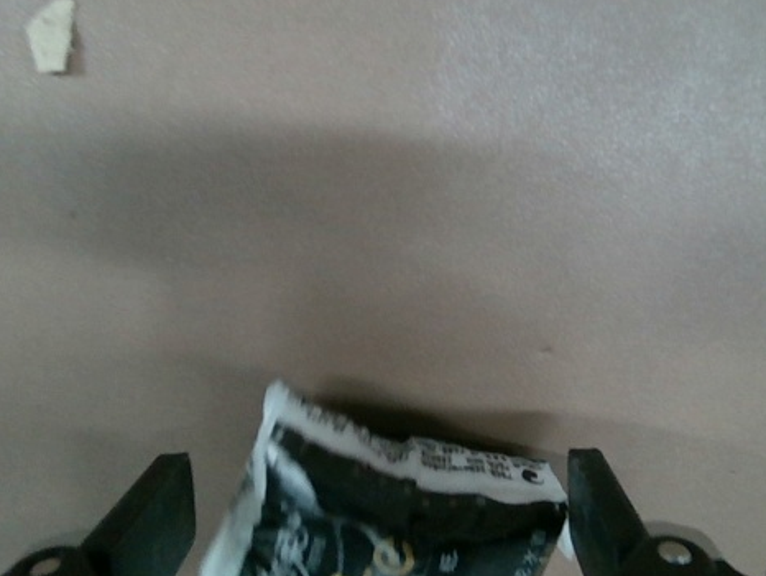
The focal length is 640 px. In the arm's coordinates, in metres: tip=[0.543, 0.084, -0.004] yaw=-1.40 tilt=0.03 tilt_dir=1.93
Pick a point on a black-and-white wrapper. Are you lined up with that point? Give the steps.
Black-and-white wrapper: at (388, 527)
Spot straight below the gripper: (381, 463)
Offset right in the image ~ 0.004 m
Offset up in the image ~ 0.001 m
Image right, in the arm's axes = (cos(yaw), sin(yaw)) = (cos(-1.40), sin(-1.40)) = (0.170, -0.985)
Image up, in the arm's axes = (-sin(yaw), cos(yaw)) = (0.985, 0.170)
Move = offset right * image right + offset up * image up = 0.004 * (0.170, -0.985) + 0.001 * (0.985, 0.170) = (0.002, -0.004) m
Goal = tip + move = (0.543, 0.084) + (0.002, -0.004) = (0.545, 0.080) m
Length of the move = sqrt(0.002**2 + (-0.004)**2) = 0.004 m
Lined up (within 0.02 m)? 0.004 < 0.02, so yes
